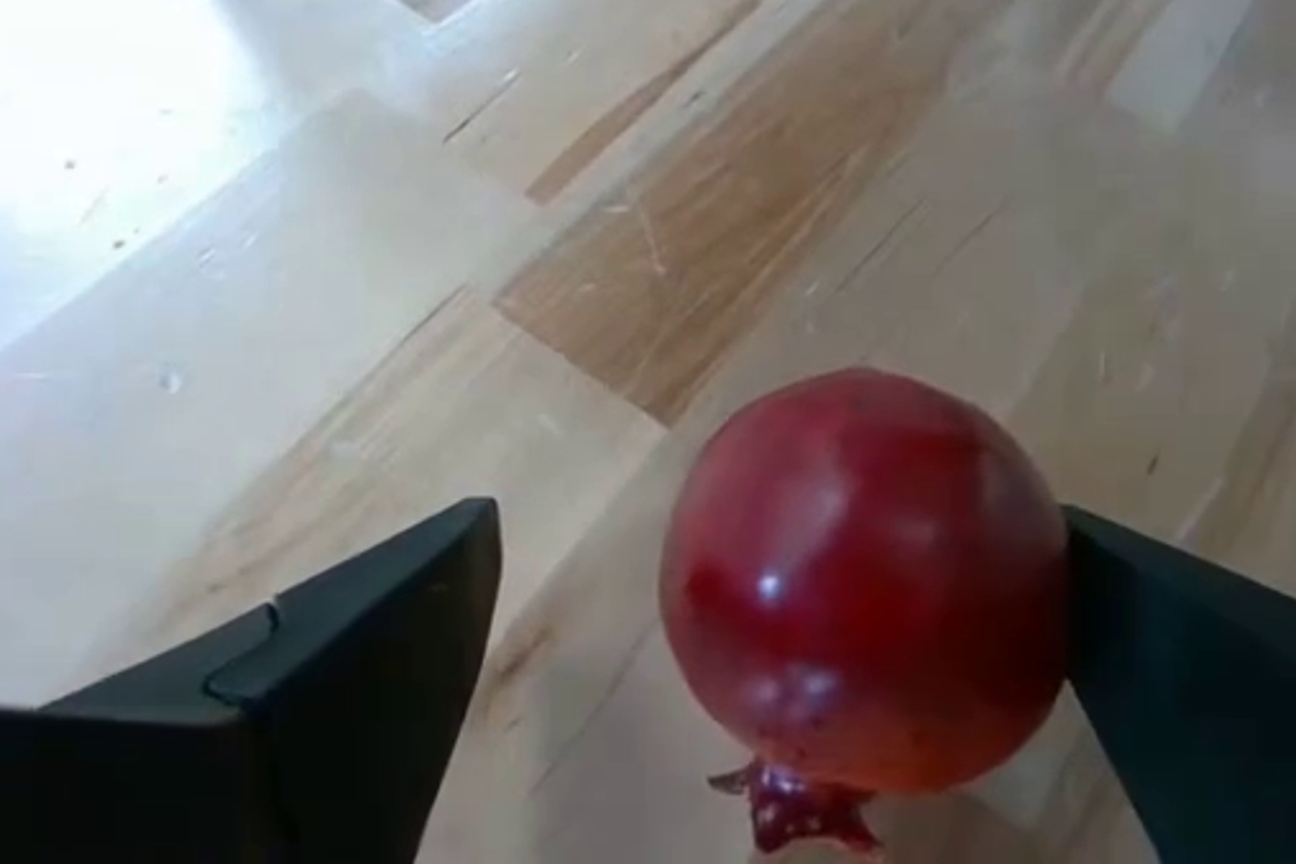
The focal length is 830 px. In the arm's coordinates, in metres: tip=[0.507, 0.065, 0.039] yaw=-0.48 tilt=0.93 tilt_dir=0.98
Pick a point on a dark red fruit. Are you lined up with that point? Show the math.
Dark red fruit: at (865, 578)
Spot straight below the gripper: (769, 555)
Error right in the picture ≈ 0.004 m
Error up in the picture ≈ -0.012 m
Picture right, in the arm's axes = (cos(yaw), sin(yaw)) = (cos(-0.48), sin(-0.48)) = (0.887, -0.462)
Picture up, in the arm's axes = (-sin(yaw), cos(yaw)) = (0.462, 0.887)
Move = error right · picture right + error up · picture up = 0.004 · (0.887, -0.462) + (-0.012) · (0.462, 0.887) = (-0.002, -0.012) m
Target = tip + move = (0.507, 0.065) + (-0.002, -0.012) = (0.505, 0.053) m
Distance to move = √((-0.002)² + (-0.012)²) = 0.012 m
Lined up (within 0.02 m)? 0.012 < 0.02, so yes
